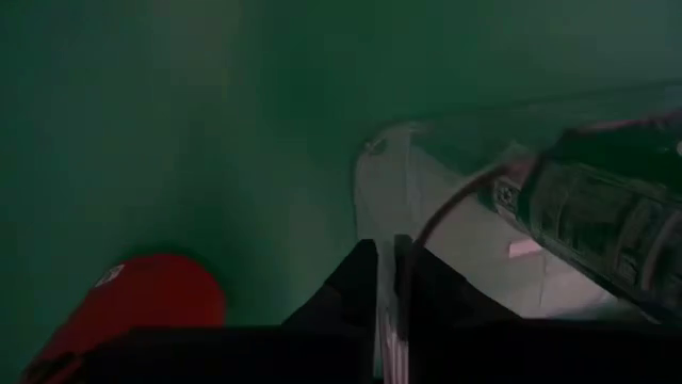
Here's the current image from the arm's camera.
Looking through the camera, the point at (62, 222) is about 6.5 in away.
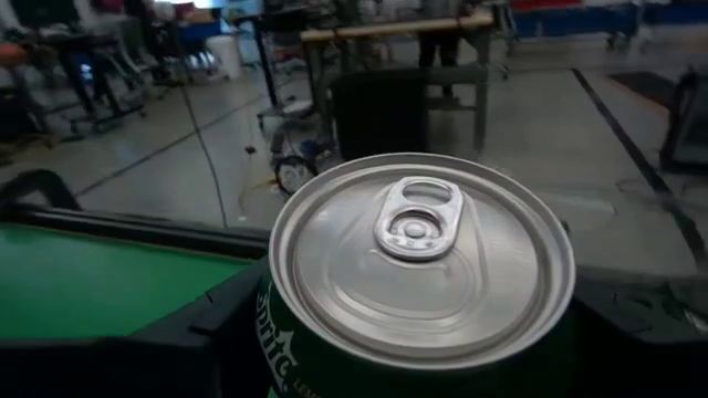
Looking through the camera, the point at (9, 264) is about 16.1 in away.
